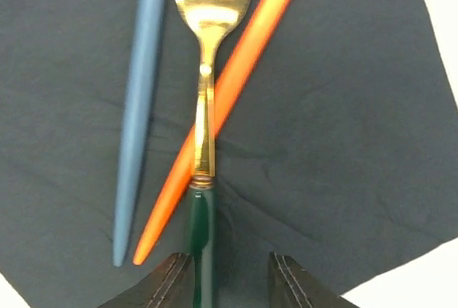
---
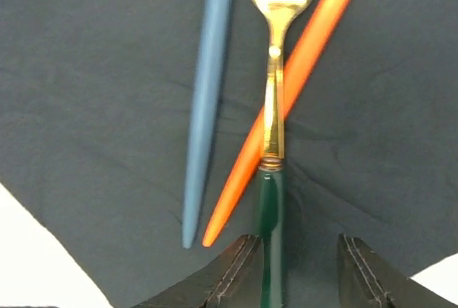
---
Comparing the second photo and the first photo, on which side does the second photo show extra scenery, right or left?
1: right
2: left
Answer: 2
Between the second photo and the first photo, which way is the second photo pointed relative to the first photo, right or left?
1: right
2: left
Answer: 2
